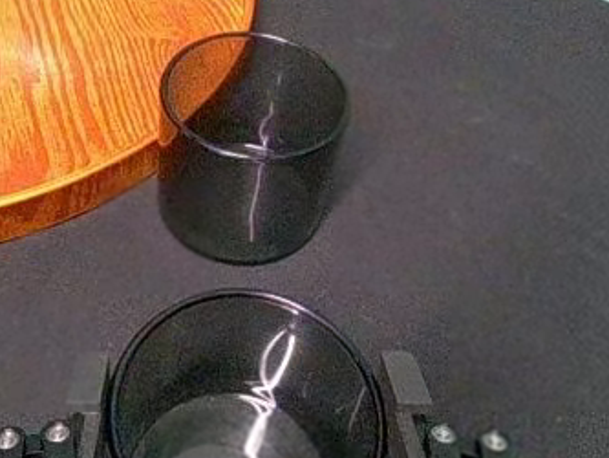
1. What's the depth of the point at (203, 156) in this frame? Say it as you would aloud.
Twenty-two centimetres
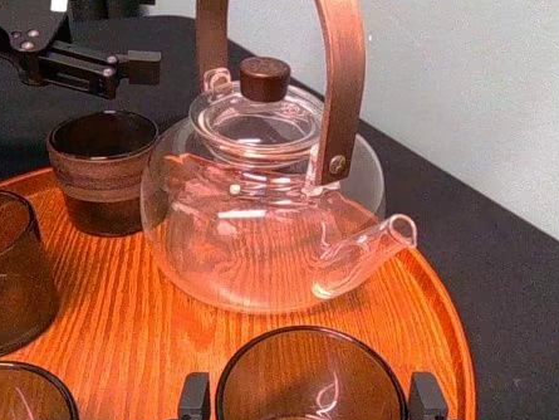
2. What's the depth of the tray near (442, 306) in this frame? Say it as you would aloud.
Twenty-seven centimetres
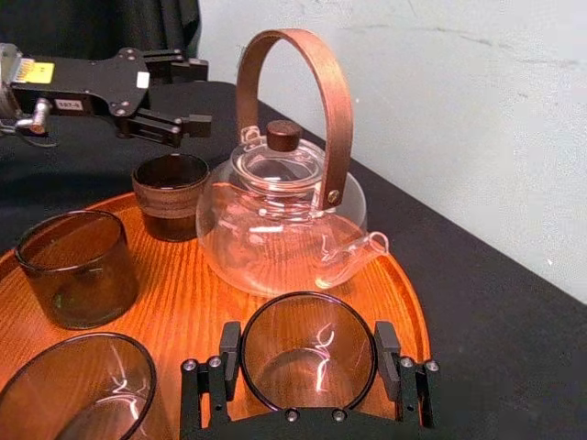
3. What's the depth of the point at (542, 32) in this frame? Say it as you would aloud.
Twenty-nine centimetres
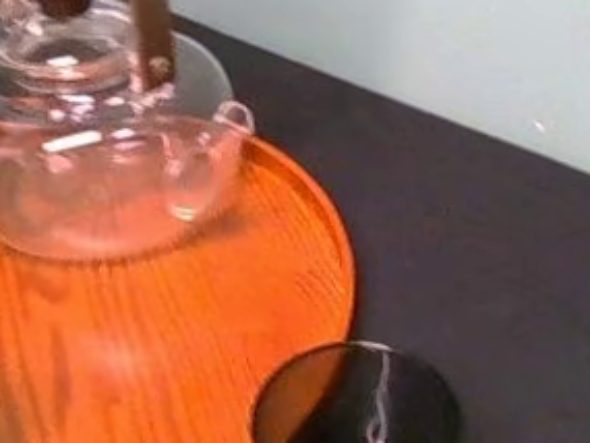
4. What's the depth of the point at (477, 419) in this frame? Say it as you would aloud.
Thirty-one centimetres
